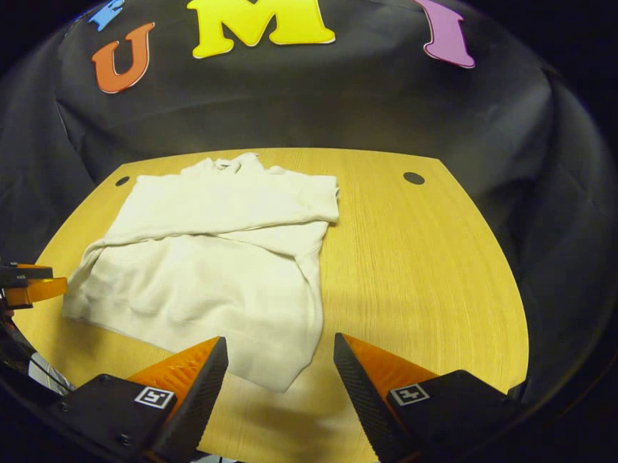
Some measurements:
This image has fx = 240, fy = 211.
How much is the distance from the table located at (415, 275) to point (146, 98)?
832 mm
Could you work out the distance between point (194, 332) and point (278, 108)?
585 mm
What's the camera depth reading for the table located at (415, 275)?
302 mm
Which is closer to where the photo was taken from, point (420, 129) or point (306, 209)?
point (306, 209)
